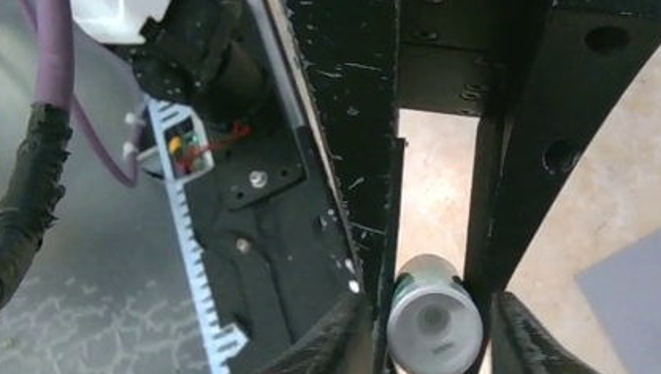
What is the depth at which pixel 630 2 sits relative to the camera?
105mm

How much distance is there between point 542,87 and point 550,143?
16 mm

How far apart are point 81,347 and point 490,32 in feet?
1.70

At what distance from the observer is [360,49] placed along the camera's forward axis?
0.412 feet

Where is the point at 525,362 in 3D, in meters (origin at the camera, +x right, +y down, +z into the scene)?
(0.029, 0.026, 0.098)

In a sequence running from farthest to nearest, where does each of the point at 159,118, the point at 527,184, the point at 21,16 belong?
the point at 21,16
the point at 159,118
the point at 527,184

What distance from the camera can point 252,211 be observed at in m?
0.56

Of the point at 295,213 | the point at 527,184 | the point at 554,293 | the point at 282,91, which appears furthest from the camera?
the point at 282,91

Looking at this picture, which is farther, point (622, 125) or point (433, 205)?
point (433, 205)

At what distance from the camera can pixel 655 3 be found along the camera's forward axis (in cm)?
10.5

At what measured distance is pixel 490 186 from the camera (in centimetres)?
15.1

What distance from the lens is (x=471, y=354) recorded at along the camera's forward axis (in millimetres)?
136

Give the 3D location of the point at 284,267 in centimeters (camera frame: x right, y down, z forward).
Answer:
(-3.3, 6.1, 53.1)

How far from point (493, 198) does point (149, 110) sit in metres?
0.54

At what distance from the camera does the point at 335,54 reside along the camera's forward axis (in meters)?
0.13

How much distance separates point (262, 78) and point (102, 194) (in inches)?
6.87

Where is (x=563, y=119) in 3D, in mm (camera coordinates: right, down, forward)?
(46, -13, 131)

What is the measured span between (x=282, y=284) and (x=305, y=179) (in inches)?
3.31

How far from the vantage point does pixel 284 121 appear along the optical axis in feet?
1.88

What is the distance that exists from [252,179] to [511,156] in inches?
17.13

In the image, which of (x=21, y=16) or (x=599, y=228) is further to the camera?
(x=21, y=16)

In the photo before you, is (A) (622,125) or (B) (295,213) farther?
(B) (295,213)

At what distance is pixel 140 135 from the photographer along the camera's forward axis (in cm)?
63.4
